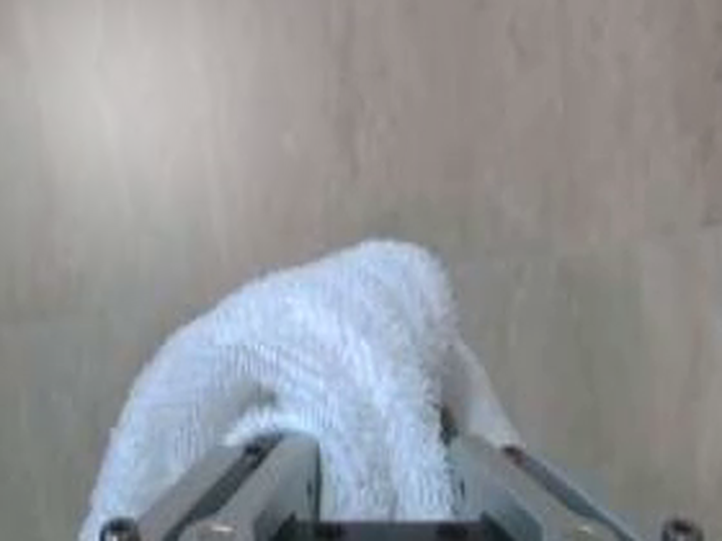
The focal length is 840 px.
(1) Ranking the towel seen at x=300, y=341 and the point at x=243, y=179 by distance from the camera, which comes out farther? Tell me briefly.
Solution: My answer is the point at x=243, y=179.
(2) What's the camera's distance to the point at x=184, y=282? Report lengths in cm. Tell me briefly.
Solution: Maybe 40.5 cm.
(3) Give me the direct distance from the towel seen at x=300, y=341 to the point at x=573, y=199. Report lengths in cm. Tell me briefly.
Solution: Best guess: 22.8 cm.
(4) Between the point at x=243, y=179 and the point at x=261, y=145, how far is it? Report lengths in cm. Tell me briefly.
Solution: Around 1.5 cm, point to point.
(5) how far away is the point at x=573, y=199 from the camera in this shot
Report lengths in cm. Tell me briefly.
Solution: I'd estimate 38.2 cm.
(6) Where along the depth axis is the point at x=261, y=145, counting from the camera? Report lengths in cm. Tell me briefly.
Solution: It's roughly 38.3 cm from the lens.
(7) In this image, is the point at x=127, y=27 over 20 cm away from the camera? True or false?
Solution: true
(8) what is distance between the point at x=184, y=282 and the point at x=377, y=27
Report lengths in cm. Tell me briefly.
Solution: About 13.1 cm.
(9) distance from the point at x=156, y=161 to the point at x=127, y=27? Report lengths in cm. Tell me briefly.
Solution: Looks like 4.8 cm.
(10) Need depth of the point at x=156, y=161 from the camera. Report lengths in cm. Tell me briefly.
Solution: The depth is 38.8 cm.
